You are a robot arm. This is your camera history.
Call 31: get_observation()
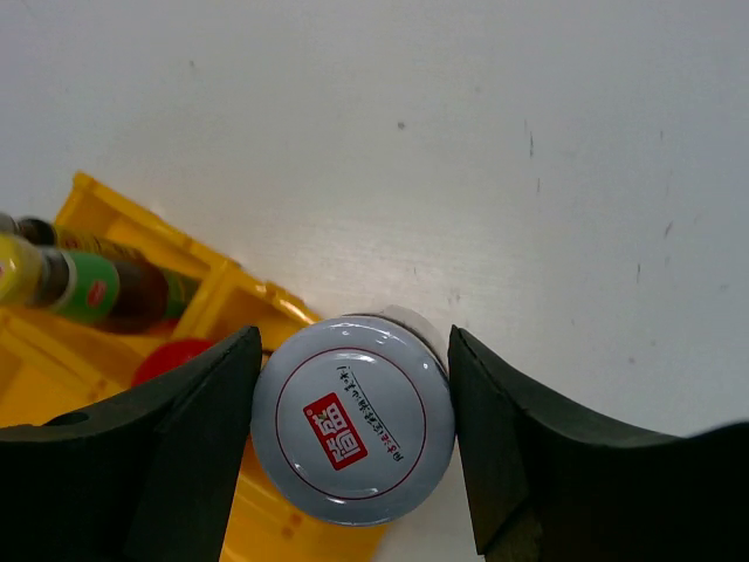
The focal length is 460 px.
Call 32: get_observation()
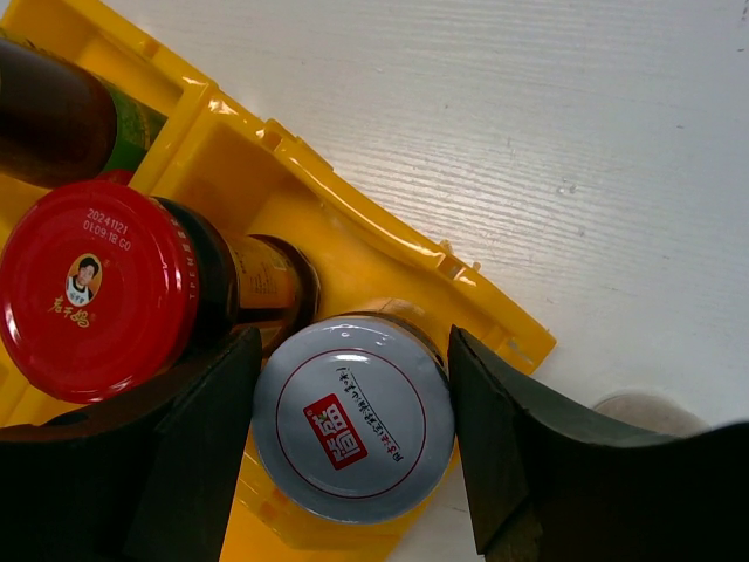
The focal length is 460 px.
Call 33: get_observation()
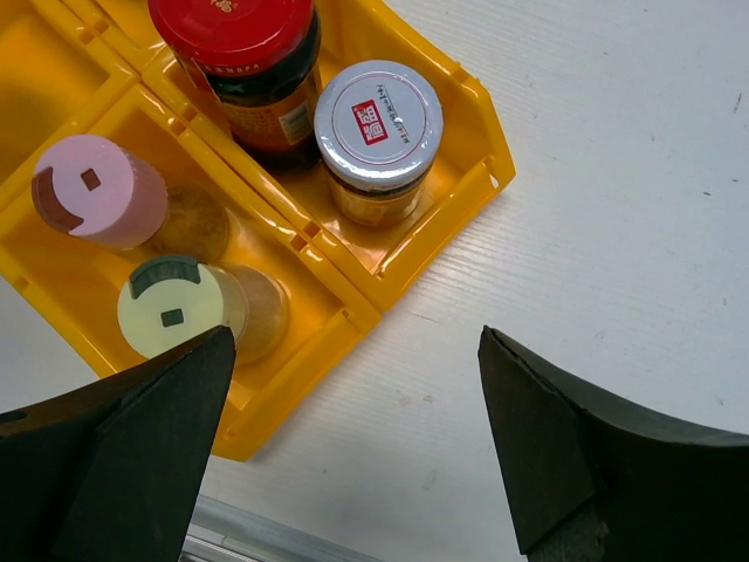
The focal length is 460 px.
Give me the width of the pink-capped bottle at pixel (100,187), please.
4.4 cm.
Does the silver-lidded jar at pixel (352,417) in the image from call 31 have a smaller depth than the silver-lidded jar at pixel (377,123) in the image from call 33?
Yes.
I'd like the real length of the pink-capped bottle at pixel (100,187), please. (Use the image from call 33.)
11.6 cm.
